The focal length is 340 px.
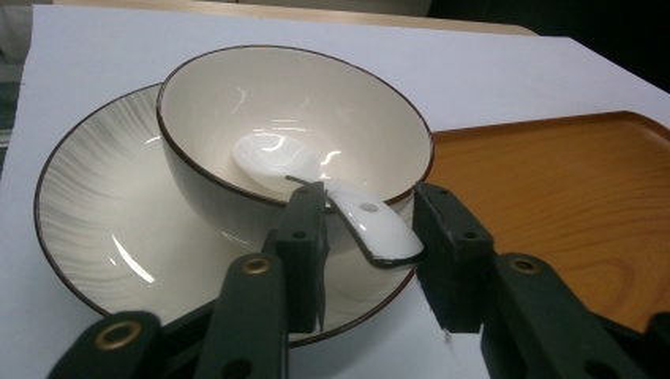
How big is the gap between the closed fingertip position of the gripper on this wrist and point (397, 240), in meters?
0.030

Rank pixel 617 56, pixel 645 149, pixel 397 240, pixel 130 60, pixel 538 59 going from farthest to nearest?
pixel 617 56 → pixel 538 59 → pixel 645 149 → pixel 130 60 → pixel 397 240

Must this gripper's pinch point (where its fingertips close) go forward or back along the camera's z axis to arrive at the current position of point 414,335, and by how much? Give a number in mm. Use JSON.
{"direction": "forward", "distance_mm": 51}

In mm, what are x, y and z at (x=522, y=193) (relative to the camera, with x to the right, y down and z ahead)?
(141, 3, 258)

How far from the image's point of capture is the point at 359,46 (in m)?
0.390

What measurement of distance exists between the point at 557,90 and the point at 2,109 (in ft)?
5.025

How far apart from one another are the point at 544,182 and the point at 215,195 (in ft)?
0.882

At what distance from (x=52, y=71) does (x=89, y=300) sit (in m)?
0.207

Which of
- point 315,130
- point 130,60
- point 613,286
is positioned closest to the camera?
point 315,130

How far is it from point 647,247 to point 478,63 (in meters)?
0.285

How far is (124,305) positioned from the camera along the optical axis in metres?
0.132

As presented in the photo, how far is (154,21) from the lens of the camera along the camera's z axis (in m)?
0.322

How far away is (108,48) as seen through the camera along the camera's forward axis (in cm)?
27.5

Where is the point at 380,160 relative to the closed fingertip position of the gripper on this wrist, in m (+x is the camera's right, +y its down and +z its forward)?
(0.013, -0.023, 0.064)

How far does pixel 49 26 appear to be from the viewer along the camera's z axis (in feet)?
0.910

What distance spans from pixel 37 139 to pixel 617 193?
0.423 meters

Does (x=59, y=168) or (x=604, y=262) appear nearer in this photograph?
(x=59, y=168)

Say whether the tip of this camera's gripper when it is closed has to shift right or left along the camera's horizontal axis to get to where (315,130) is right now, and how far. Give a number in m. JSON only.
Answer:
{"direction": "left", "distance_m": 0.021}

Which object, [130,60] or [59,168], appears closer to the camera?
[59,168]

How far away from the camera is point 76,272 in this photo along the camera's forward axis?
0.410 feet

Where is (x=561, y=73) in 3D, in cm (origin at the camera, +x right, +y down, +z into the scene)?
(32.7, -16.8, 49.1)

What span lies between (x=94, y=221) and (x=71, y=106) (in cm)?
11.5

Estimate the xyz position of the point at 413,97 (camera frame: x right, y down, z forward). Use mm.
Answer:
(76, -91, 335)

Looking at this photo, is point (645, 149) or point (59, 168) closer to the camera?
point (59, 168)

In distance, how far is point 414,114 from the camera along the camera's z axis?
16.6 cm

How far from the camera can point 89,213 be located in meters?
0.152

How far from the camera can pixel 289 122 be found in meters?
0.189
